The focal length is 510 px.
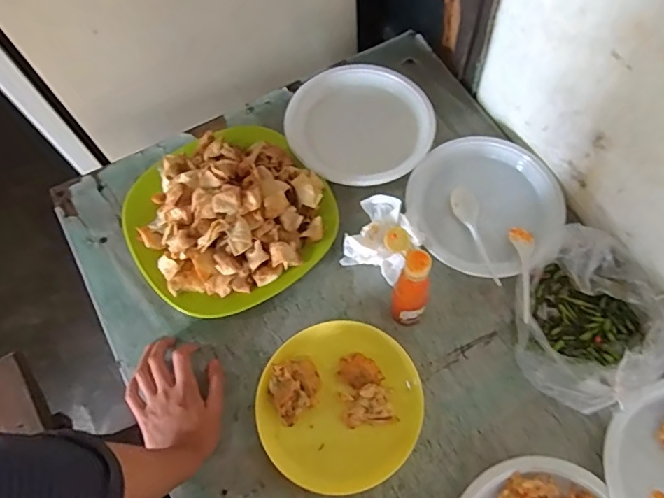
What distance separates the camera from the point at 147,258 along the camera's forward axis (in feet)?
2.10

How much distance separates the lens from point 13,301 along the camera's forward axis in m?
1.56

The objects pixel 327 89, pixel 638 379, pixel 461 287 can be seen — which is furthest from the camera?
pixel 327 89

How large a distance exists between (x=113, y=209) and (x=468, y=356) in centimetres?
49.4

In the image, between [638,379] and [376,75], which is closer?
[638,379]

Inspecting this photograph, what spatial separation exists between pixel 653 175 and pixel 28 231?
5.526 feet

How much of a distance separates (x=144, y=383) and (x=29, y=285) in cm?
118.8

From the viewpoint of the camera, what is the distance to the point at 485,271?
0.62 metres

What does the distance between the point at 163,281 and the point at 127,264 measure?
77 mm

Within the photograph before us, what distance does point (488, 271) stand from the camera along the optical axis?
24.49 inches

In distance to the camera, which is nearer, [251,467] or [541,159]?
[251,467]

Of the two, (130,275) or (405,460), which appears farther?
(130,275)

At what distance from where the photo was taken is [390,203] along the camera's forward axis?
0.62 metres

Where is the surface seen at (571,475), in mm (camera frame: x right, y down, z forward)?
(256, 242, 521)

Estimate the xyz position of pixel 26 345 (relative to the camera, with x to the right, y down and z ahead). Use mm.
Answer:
(-837, 264, 1478)

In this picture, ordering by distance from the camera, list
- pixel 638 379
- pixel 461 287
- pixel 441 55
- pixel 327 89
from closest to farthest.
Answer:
pixel 638 379, pixel 461 287, pixel 327 89, pixel 441 55

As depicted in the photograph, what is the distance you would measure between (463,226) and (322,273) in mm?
199

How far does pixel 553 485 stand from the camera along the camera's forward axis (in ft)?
1.70

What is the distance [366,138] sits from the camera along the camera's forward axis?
70.8cm

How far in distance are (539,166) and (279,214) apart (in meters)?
0.34

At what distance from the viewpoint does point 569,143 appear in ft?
1.98

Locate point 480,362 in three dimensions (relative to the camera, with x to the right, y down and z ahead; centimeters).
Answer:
(17.8, 13.6, 59.1)

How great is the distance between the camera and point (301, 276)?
0.63 meters
